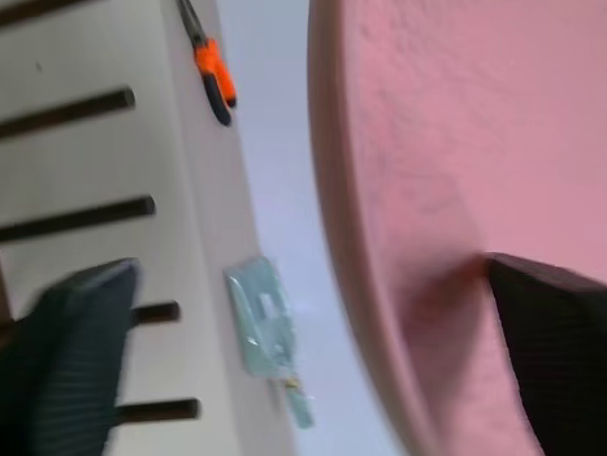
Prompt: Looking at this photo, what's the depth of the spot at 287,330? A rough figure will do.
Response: ~64 cm

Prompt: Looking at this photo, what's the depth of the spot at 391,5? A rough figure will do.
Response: ~10 cm

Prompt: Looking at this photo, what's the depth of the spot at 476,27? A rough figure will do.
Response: ~12 cm

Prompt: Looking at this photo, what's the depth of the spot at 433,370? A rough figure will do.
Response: ~10 cm

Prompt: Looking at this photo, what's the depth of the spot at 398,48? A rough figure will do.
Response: ~10 cm

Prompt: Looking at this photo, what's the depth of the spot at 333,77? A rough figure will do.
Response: ~7 cm

